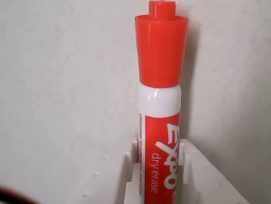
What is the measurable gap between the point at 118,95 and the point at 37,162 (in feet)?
0.20

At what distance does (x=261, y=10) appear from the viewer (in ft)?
0.35

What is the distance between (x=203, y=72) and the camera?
121 millimetres

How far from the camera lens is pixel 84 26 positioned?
122 mm

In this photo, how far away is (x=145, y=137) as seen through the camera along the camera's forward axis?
0.12 metres

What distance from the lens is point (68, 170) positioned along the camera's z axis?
0.506ft

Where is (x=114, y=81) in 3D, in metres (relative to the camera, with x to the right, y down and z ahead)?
(-0.010, -0.010, 0.132)

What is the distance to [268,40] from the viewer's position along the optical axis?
0.11 metres

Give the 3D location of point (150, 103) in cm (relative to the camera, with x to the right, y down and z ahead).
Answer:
(0.7, 0.1, 11.7)

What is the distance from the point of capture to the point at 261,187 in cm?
13.9

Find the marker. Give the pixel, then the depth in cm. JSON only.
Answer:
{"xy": [161, 131], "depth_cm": 12.1}

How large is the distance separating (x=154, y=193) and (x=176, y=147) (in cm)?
2.7

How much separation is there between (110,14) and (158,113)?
4.7 centimetres

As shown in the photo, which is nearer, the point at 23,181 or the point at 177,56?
the point at 177,56

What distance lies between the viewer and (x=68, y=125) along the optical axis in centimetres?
14.3

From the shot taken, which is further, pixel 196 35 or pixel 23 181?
pixel 23 181

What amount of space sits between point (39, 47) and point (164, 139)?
0.229 ft
